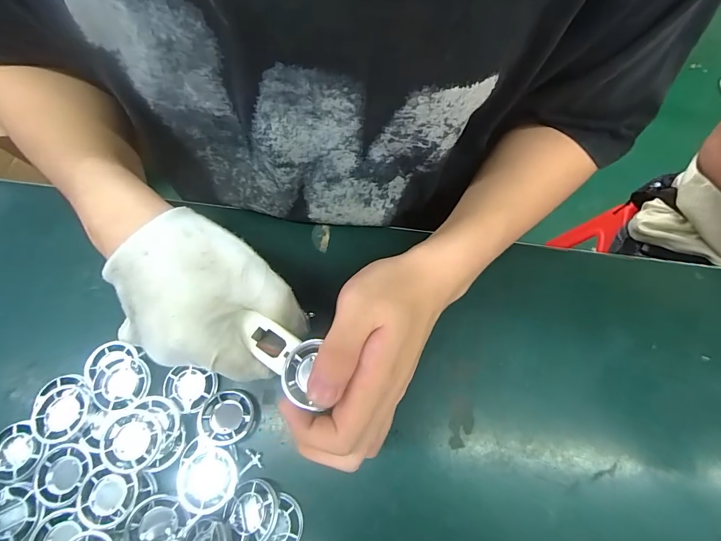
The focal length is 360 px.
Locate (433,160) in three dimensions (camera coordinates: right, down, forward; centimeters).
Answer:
(5.4, -8.1, 26.7)

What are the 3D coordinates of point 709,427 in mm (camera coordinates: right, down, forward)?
(280, 126, 290)

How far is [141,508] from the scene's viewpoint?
0.786ft

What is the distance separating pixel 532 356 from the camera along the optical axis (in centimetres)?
30.0

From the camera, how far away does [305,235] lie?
0.396 m

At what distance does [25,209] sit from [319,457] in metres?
0.366

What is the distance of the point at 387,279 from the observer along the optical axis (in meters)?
0.214

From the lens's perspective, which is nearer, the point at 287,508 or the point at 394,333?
the point at 394,333

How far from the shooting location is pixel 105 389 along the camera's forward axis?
0.859 feet

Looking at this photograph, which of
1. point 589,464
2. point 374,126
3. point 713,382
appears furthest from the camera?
point 713,382

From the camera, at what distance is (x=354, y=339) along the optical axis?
0.645ft

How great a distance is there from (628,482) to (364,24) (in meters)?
0.355

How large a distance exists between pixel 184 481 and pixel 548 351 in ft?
0.959

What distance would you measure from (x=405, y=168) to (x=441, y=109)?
2.95 inches

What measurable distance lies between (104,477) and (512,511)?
11.33 inches

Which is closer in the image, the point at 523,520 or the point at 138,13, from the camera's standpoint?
the point at 138,13

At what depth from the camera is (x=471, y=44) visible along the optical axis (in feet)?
0.614

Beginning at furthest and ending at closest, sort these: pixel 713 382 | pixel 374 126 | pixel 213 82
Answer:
1. pixel 713 382
2. pixel 374 126
3. pixel 213 82

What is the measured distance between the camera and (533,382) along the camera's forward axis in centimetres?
29.3

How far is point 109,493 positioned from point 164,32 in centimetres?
28.6

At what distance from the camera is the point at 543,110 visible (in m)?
0.282

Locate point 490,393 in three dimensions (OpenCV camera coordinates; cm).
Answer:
(10.3, 9.8, 28.7)

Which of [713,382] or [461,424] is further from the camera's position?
[713,382]
